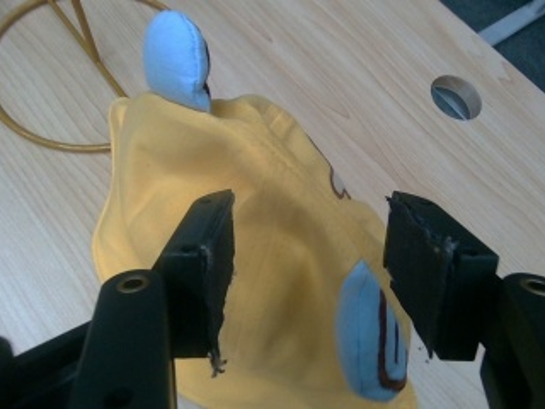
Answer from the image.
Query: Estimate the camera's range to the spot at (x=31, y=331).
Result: About 21.3 cm.
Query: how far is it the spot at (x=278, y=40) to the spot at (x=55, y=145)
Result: About 20.1 cm apart.
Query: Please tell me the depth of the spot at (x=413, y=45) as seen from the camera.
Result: Somewhere near 35.2 cm.
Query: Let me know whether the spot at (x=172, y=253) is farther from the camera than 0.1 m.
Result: No
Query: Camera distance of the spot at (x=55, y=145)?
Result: I'd say 25.5 cm.
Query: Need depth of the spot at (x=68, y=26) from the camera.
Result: It's about 29.6 cm away.
